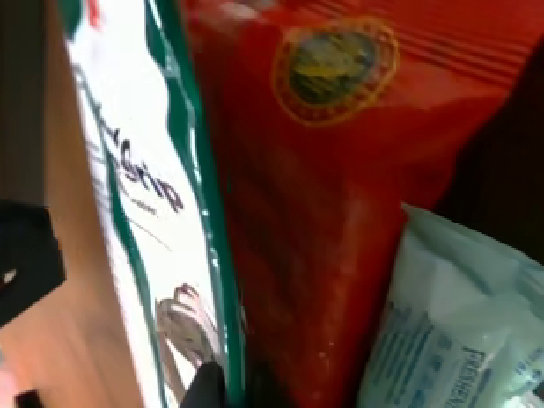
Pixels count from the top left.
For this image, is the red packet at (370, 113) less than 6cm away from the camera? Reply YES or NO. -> NO
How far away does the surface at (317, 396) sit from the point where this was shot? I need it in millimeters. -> 132mm
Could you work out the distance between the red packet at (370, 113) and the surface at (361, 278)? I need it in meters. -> 0.034m
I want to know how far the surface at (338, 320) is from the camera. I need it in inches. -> 4.9in
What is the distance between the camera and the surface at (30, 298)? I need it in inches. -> 6.8in
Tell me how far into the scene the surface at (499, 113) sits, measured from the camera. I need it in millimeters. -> 122mm
